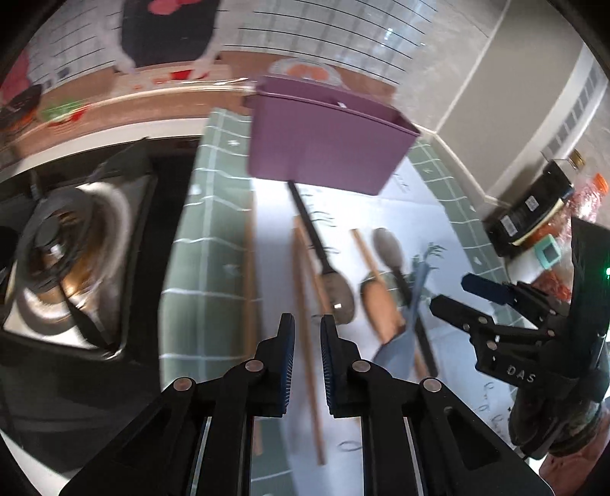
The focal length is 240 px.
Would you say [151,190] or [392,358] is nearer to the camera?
[392,358]

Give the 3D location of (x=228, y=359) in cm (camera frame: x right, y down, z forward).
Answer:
(-5.4, 7.2, 14.9)

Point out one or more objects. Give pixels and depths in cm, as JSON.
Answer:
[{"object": "green tiled cloth", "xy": [198, 267], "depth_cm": 16.8}, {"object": "grey spoon", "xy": [389, 248], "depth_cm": 24.9}, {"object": "wooden spoon", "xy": [379, 305], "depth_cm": 20.0}]

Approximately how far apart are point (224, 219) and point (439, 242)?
10.73 inches

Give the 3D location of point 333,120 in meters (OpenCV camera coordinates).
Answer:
(0.027, -0.132, 0.198)

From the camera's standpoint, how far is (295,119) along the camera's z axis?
0.196 m

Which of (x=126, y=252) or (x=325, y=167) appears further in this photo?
(x=325, y=167)

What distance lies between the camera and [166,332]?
0.443 ft

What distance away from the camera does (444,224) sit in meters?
0.312

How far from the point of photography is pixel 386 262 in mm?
239

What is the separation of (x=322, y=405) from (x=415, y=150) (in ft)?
1.516

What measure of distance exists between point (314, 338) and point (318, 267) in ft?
0.217

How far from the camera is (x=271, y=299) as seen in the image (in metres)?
0.187

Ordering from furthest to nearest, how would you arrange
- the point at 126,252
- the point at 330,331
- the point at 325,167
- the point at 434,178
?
the point at 434,178
the point at 325,167
the point at 126,252
the point at 330,331

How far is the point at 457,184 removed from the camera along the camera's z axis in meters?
0.357

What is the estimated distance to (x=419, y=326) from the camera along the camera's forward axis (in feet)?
0.678

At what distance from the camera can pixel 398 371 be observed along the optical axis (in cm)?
16.8

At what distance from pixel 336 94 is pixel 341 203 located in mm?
141
